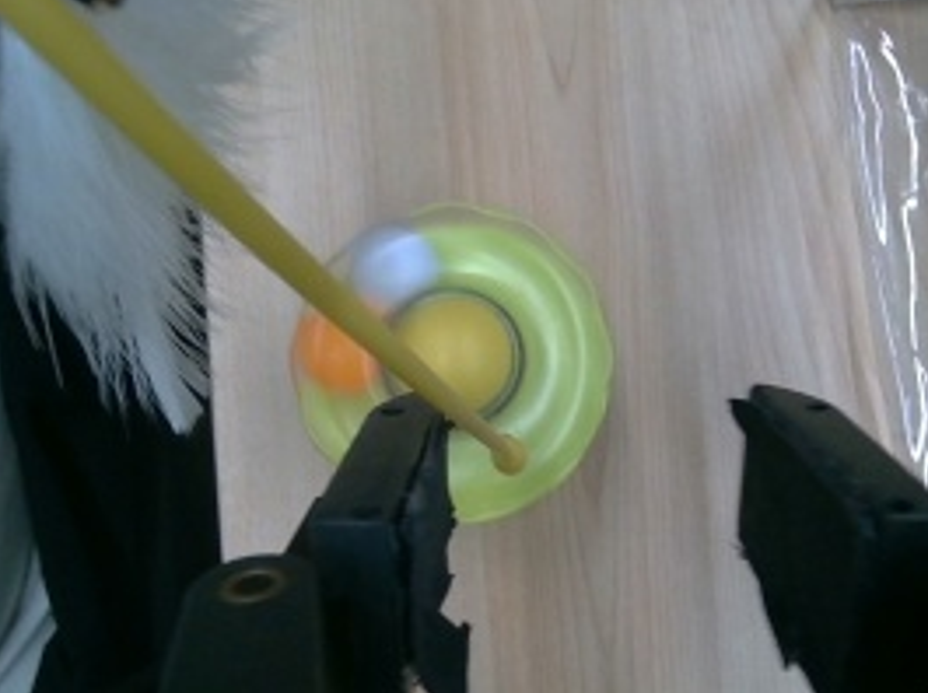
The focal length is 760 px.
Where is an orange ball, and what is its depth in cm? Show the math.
Position in the image: (337, 365)
Opposite edges: (298, 330), (365, 387)
Size in pixels = sqrt((365 - 298)**2 + (387 - 330)**2) = 88 px
Physical size ~ 2.3 cm
Depth = focal length * physical size / size in pixels = 760 * 2.3 / 88 = 19.9 cm
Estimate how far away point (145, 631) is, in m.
0.290
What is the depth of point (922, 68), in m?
0.286
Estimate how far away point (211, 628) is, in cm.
6.4
